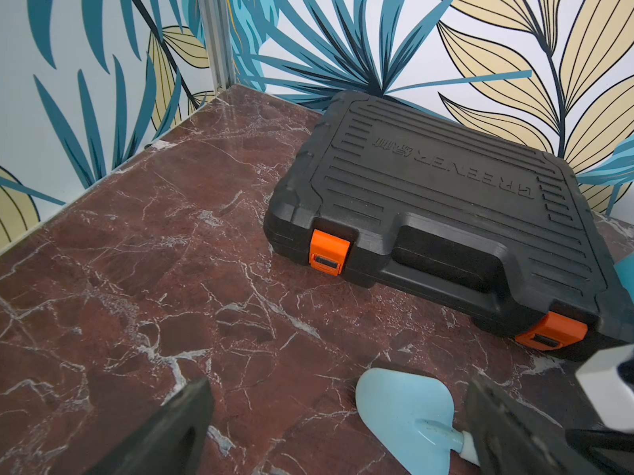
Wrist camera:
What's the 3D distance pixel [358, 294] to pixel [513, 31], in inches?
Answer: Around 16.0 inches.
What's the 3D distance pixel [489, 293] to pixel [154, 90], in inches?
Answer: Around 21.3 inches.
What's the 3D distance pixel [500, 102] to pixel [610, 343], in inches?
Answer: Around 13.9 inches.
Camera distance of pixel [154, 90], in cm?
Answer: Around 44.6 centimetres.
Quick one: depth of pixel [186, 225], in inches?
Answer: Around 12.8 inches.
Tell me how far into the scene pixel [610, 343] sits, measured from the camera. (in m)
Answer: Around 0.219 metres.
